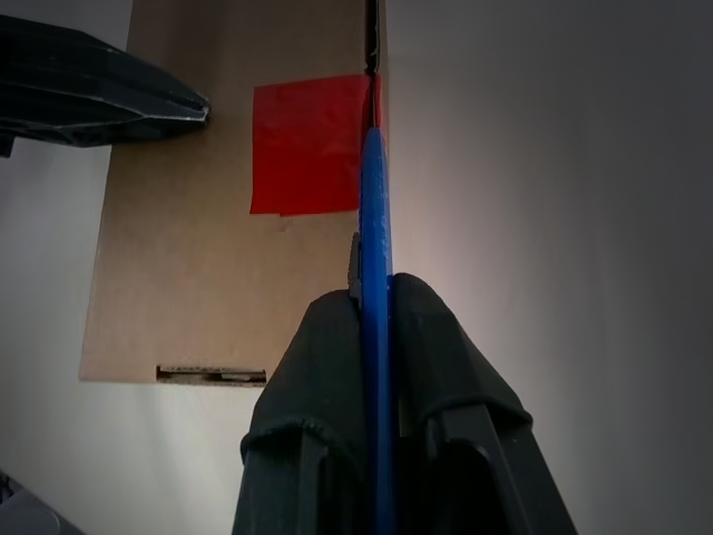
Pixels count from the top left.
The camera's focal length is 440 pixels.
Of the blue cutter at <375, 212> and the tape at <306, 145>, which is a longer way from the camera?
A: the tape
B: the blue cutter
A
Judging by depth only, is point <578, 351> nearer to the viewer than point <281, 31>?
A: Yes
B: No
B
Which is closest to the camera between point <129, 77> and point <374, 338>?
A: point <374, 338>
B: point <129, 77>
A
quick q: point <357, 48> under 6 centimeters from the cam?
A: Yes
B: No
B
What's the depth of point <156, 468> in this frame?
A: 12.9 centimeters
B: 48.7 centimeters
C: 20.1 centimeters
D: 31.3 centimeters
C
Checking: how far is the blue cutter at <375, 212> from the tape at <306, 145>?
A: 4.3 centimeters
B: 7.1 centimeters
A
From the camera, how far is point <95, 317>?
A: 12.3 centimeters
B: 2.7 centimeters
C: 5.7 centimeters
A
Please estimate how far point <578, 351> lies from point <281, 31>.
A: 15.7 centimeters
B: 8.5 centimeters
A
